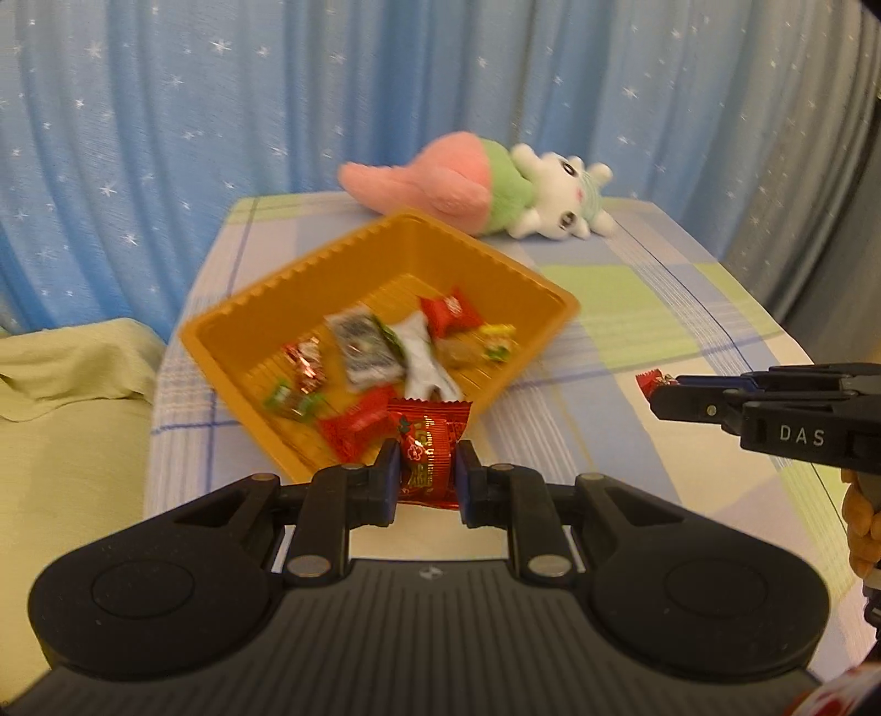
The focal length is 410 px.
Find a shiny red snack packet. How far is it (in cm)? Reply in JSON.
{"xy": [447, 314], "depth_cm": 37.1}
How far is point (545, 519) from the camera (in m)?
0.075
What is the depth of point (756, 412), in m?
0.127
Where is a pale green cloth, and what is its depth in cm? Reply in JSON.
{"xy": [99, 471], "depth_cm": 57.1}
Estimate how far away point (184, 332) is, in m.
0.283
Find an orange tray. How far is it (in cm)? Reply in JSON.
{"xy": [396, 259], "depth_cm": 43.0}
